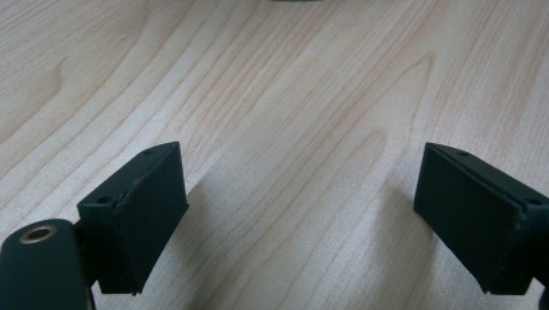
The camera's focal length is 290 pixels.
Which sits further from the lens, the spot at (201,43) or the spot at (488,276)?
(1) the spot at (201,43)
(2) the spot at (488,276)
1

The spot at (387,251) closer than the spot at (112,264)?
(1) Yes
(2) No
2

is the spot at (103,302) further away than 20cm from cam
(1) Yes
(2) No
2

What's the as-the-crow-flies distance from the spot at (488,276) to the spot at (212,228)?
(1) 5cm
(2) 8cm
2

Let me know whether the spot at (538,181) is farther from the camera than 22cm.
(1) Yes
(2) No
2

